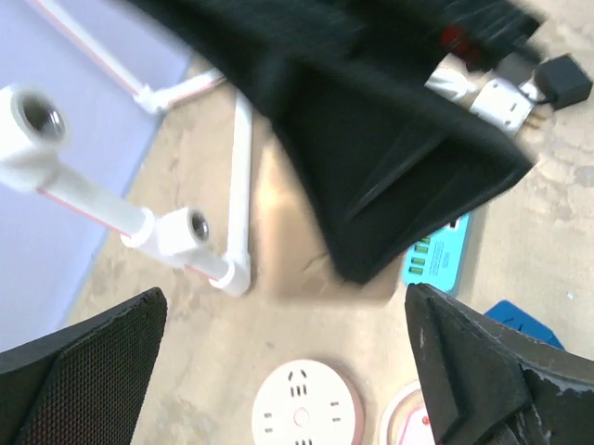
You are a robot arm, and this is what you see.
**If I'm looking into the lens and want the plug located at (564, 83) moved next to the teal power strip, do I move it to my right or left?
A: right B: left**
A

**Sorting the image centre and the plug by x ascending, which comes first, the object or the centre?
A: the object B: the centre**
B

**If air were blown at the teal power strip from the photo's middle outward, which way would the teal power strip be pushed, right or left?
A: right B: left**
A

